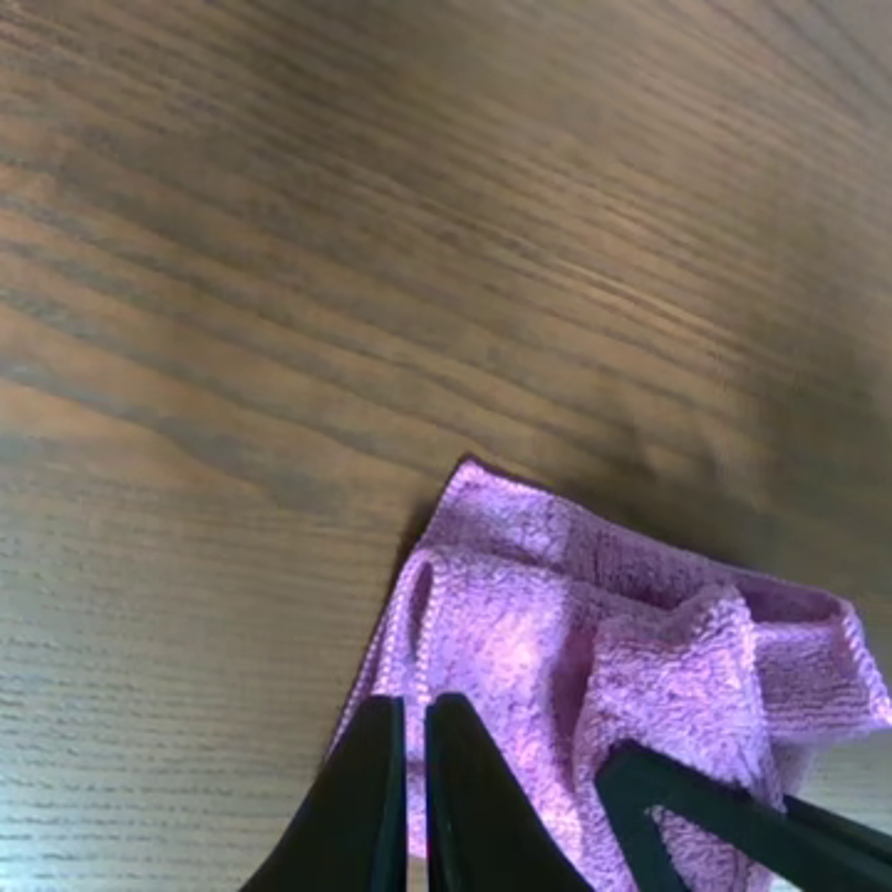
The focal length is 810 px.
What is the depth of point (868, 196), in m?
0.32
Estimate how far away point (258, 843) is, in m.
0.23
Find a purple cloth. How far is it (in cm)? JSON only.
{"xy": [608, 640], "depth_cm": 21.4}
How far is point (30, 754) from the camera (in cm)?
19.9
